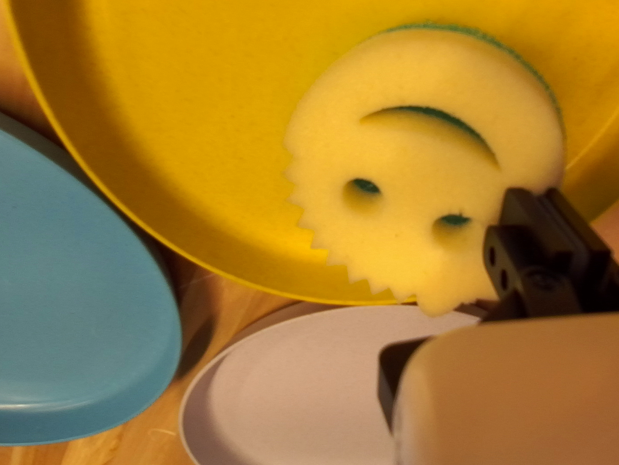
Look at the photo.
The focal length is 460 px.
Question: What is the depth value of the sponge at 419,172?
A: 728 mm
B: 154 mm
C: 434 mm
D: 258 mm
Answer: B

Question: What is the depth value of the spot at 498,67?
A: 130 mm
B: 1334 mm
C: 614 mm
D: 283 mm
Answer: A

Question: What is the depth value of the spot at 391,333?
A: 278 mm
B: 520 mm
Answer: A

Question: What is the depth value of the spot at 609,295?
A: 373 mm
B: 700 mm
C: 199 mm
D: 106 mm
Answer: D

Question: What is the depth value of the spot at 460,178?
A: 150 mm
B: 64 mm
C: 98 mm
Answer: A

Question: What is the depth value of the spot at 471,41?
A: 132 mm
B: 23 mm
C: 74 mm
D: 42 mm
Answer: A

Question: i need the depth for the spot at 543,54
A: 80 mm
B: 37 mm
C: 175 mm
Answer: C

